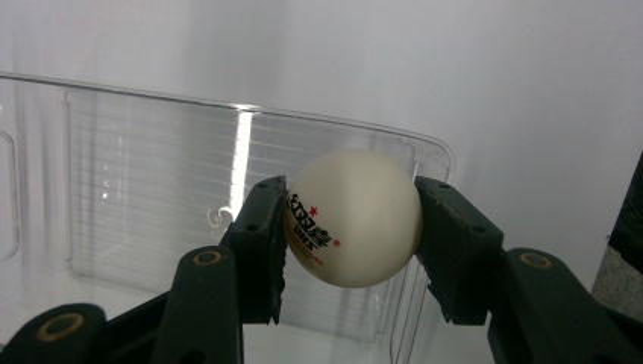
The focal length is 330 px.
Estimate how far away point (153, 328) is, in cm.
6.2
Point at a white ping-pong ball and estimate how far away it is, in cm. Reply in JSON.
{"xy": [354, 219], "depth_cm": 6.9}
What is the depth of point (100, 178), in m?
0.241
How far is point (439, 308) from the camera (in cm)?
22.6
